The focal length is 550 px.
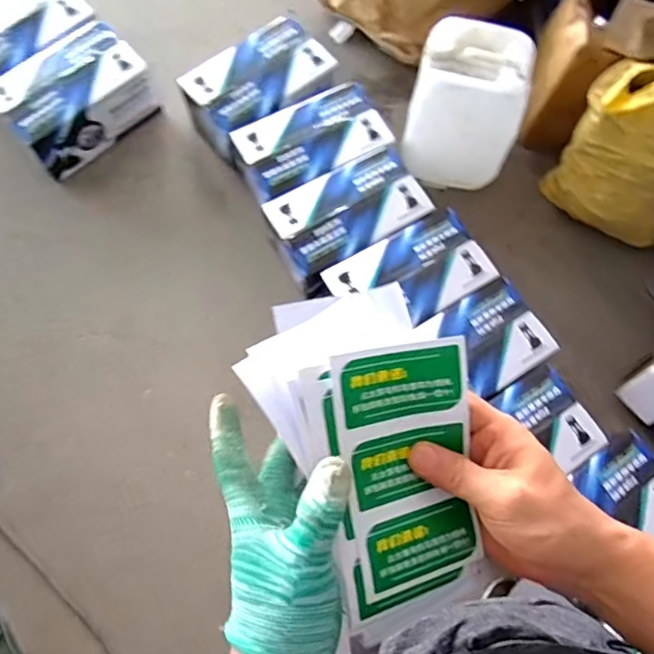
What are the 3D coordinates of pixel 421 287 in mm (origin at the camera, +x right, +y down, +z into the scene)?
(237, -96, 1375)

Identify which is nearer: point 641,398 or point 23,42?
point 641,398

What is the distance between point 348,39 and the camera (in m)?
1.787

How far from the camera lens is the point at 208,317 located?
5.063ft

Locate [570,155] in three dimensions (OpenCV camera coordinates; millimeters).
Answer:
(655, -460, 1488)

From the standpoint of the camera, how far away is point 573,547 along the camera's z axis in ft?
1.065

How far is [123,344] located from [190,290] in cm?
23.1

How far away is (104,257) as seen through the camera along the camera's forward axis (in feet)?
5.317

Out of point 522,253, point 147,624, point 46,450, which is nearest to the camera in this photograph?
point 147,624

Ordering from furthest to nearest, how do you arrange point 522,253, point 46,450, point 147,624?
point 522,253 > point 46,450 > point 147,624

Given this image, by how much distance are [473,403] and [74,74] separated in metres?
1.612

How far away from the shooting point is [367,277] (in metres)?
1.386

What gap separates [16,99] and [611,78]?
153.2 centimetres

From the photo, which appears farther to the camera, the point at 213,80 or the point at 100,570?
the point at 213,80

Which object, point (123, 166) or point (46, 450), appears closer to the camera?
point (46, 450)

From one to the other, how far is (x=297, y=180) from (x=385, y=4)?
58.5cm

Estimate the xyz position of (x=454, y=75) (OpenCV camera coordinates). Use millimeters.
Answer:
(308, -601, 1350)

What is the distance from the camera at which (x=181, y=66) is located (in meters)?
1.778

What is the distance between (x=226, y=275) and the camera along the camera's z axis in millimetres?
1584

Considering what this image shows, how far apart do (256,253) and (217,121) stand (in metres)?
0.369

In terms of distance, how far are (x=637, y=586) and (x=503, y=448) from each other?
0.112 meters

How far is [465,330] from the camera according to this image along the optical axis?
1.321 m

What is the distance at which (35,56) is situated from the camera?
162.1 cm
